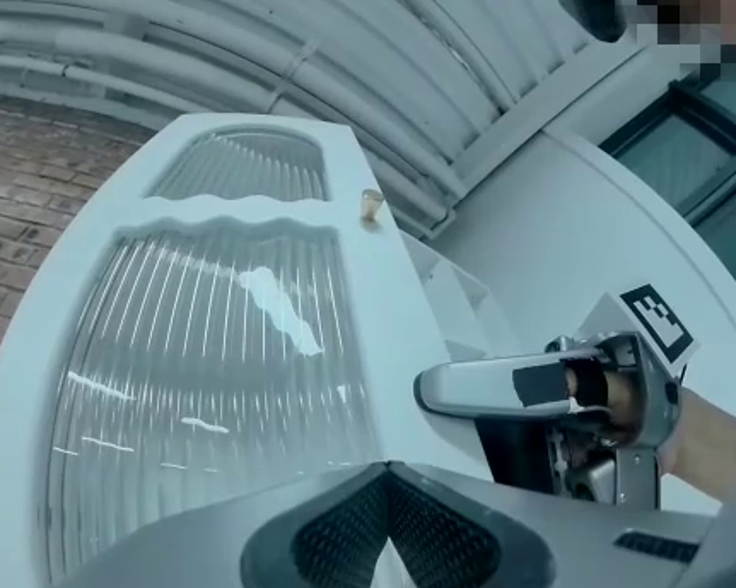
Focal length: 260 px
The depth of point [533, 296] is 1.04 meters.
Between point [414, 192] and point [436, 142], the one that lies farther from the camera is point [436, 142].
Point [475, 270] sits 1.33 meters from the camera.
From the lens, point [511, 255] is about 1.19 meters away.
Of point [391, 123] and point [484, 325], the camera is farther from point [391, 123].
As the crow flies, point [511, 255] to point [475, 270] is 0.21 meters.
